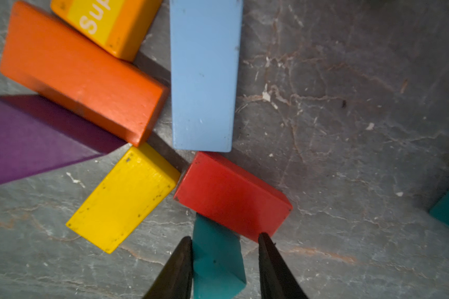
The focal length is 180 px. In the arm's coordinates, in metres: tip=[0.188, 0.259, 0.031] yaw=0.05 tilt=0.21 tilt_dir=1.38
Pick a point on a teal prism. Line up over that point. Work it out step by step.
Teal prism: pixel (216, 265)
Going straight down, the gripper lands at: (225, 251)
Offset right in the image ≈ -0.005 m
Offset up in the image ≈ 0.003 m
Image right, in the arm's axes = (cos(yaw), sin(yaw)) = (cos(0.05), sin(0.05)) = (0.999, 0.050)
Image up, in the arm's axes = (-sin(yaw), cos(yaw)) = (-0.050, 0.999)
Move = offset right * image right + offset up * image up = -0.005 * (0.999, 0.050) + 0.003 * (-0.050, 0.999) = (-0.005, 0.003) m
Target = tip + move = (0.188, 0.259) + (-0.005, 0.003) = (0.183, 0.262) m
Distance to move = sqrt((-0.005)^2 + 0.003^2) = 0.006 m
Already lined up (within 0.02 m)? 0.006 < 0.02, so yes
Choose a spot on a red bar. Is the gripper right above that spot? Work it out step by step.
Red bar: pixel (230, 195)
Going straight down, the gripper lands at: (225, 251)
Offset right in the image ≈ 0.002 m
Offset up in the image ≈ 0.028 m
Image right, in the arm's axes = (cos(yaw), sin(yaw)) = (cos(0.05), sin(0.05)) = (0.999, 0.050)
Image up, in the arm's axes = (-sin(yaw), cos(yaw)) = (-0.050, 0.999)
Move = offset right * image right + offset up * image up = 0.002 * (0.999, 0.050) + 0.028 * (-0.050, 0.999) = (0.001, 0.028) m
Target = tip + move = (0.188, 0.259) + (0.001, 0.028) = (0.189, 0.287) m
Distance to move = sqrt(0.001^2 + 0.028^2) = 0.028 m
Lined up (within 0.02 m)? 0.028 >= 0.02, so no
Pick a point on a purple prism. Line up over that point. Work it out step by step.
Purple prism: pixel (32, 138)
Going straight down, the gripper lands at: (225, 251)
Offset right in the image ≈ -0.075 m
Offset up in the image ≈ 0.060 m
Image right, in the arm's axes = (cos(yaw), sin(yaw)) = (cos(0.05), sin(0.05)) = (0.999, 0.050)
Image up, in the arm's axes = (-sin(yaw), cos(yaw)) = (-0.050, 0.999)
Move = offset right * image right + offset up * image up = -0.075 * (0.999, 0.050) + 0.060 * (-0.050, 0.999) = (-0.078, 0.056) m
Target = tip + move = (0.188, 0.259) + (-0.078, 0.056) = (0.110, 0.315) m
Distance to move = sqrt((-0.078)^2 + 0.056^2) = 0.096 m
Already lined up (within 0.02 m)? 0.096 >= 0.02, so no
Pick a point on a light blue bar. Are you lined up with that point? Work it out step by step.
Light blue bar: pixel (204, 75)
Going straight down, the gripper lands at: (225, 251)
Offset right in the image ≈ -0.010 m
Offset up in the image ≈ 0.083 m
Image right, in the arm's axes = (cos(yaw), sin(yaw)) = (cos(0.05), sin(0.05)) = (0.999, 0.050)
Image up, in the arm's axes = (-sin(yaw), cos(yaw)) = (-0.050, 0.999)
Move = offset right * image right + offset up * image up = -0.010 * (0.999, 0.050) + 0.083 * (-0.050, 0.999) = (-0.014, 0.082) m
Target = tip + move = (0.188, 0.259) + (-0.014, 0.082) = (0.174, 0.341) m
Distance to move = sqrt((-0.014)^2 + 0.082^2) = 0.083 m
Lined up (within 0.02 m)? 0.083 >= 0.02, so no
